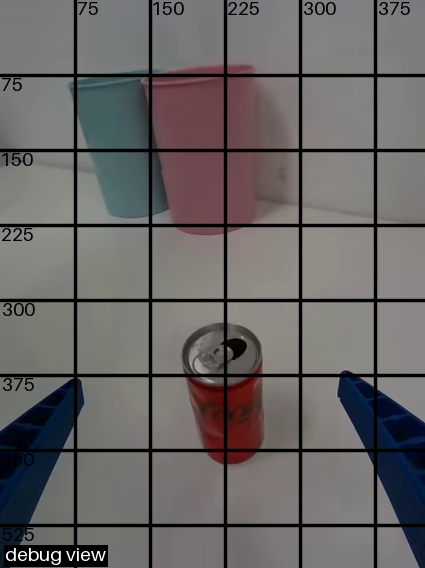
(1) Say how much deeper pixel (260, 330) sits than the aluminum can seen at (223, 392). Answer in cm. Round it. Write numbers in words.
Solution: Seventeen centimetres
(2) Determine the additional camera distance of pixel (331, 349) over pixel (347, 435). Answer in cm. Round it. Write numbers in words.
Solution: Seven centimetres
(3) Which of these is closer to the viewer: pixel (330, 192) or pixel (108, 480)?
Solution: Pixel (108, 480)
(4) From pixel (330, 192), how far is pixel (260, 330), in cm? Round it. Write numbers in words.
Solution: Thirty-two centimetres
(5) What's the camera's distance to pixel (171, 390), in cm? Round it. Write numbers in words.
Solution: Thirty-three centimetres
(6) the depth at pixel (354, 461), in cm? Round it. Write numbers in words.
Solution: Twenty-six centimetres
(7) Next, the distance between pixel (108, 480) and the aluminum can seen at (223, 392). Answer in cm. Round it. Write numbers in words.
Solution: Thirteen centimetres
